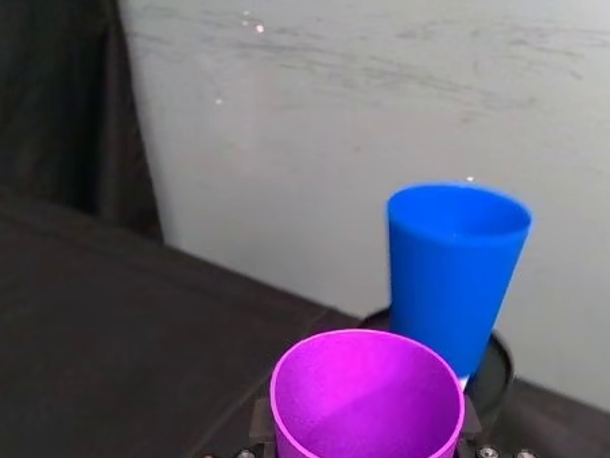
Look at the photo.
Q1. dist the point at <306, 115> to the blue cup at <454, 271>?
[A] 118.3cm [B] 55.1cm
A1. B

Q2. Does the blue cup at <454, 271> lie farther from the camera than the purple cup at <364, 430>?
[A] Yes [B] No
A2. A

Q3. How far are the point at <178, 195> and the purple cup at <364, 430> from each other?
[A] 565.8cm [B] 159.3cm [C] 300.2cm [D] 84.5cm
A3. D

Q4. Depth to the point at <521, 213>, please.
[A] 51.4cm [B] 11.0cm [C] 111.0cm [D] 23.8cm
A4. D

